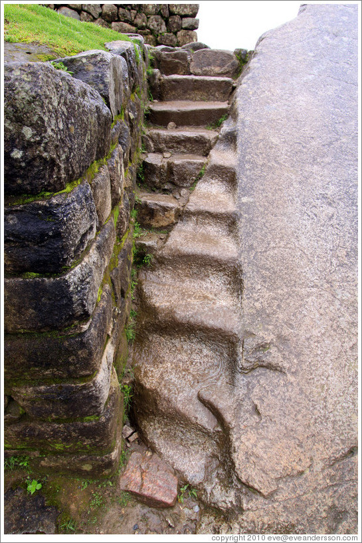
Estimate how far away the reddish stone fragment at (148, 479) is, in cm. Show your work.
Endpoints: (120, 476), (176, 501)
True size ≈ 30.7 cm
Size in the image = √((176 - 120)² + (501 - 476)²) = 61 px
Focal length ≈ 330 px
Depth = focal length · true size / size in the image = 330 · 30.7 / 61 = 166.1 cm
